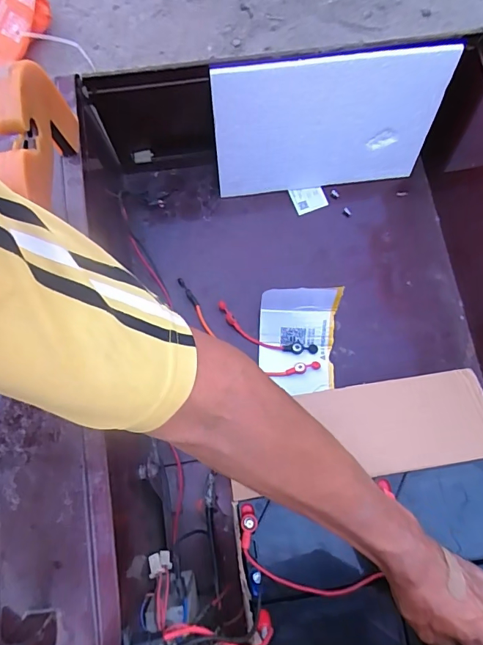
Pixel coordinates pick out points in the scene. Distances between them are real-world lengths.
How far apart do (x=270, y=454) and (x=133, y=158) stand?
0.49m

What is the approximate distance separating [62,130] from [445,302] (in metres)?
0.54

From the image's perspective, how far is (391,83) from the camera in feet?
1.66

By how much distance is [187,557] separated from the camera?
523mm

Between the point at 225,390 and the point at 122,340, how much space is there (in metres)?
0.08

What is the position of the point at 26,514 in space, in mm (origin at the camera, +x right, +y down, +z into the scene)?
(-186, 165, 364)

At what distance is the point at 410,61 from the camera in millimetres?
488

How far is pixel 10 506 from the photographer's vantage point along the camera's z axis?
36.4cm

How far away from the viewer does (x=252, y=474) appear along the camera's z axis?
12.04 inches

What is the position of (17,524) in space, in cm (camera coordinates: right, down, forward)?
(-19.3, 17.3, 36.3)

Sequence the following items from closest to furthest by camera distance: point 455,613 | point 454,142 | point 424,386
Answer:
point 455,613 → point 424,386 → point 454,142

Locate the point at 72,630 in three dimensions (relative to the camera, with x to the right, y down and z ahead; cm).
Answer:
(-13.8, 25.1, 34.6)

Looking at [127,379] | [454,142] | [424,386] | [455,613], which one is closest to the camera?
[127,379]

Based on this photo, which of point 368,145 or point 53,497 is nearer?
point 53,497

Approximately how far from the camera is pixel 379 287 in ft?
1.99

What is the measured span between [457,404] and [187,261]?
394mm

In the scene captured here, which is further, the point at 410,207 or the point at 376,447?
the point at 410,207

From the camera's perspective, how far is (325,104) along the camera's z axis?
1.674 ft

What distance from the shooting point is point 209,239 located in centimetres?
61.3

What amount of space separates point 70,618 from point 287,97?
569mm

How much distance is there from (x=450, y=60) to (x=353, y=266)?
27.6 cm

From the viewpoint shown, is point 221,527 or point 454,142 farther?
point 454,142

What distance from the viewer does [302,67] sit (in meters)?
0.47
